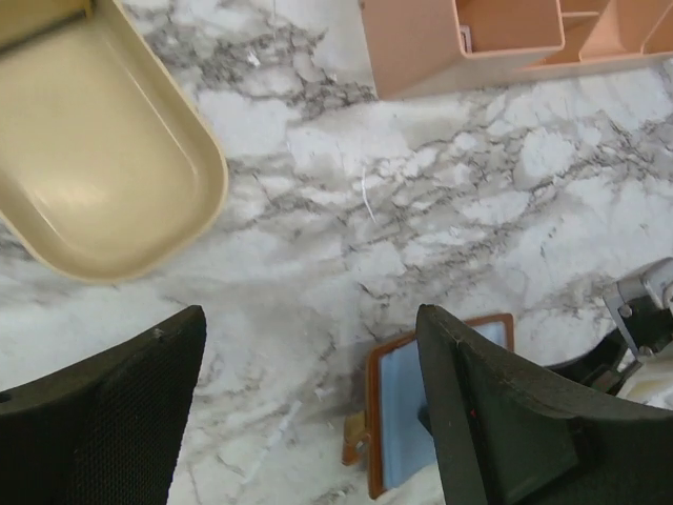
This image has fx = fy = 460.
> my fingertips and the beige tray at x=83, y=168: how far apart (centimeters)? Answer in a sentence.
Measured at the fingertips, my distance to the beige tray at x=83, y=168 is 17 cm.
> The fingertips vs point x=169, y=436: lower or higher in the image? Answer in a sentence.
The fingertips are higher in the image.
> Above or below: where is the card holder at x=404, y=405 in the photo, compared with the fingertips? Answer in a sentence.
In the photo, the card holder at x=404, y=405 is below the fingertips.
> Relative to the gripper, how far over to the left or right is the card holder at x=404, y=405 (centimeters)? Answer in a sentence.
The arm's lateral step to align the jaws with the card holder at x=404, y=405 is 6 cm right.
